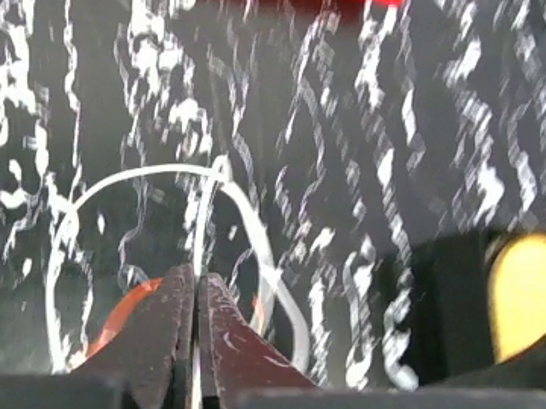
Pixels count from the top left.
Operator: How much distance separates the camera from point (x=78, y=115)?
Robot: 423 mm.
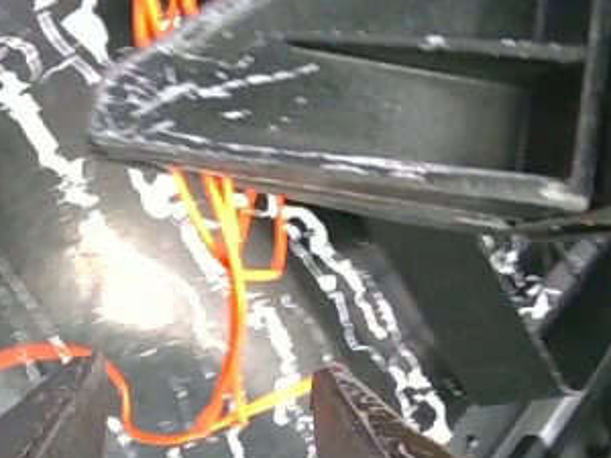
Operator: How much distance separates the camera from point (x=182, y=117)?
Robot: 130 mm.
